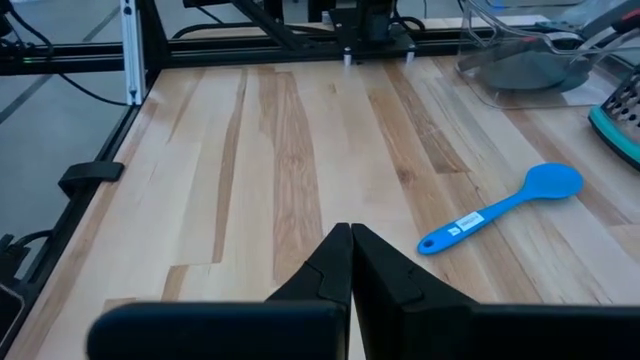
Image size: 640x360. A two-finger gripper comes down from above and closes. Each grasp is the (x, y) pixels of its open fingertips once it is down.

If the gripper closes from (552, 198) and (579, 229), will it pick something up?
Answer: No

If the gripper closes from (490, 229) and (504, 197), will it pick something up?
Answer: No

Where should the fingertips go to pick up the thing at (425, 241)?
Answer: [[489, 198], [515, 223]]

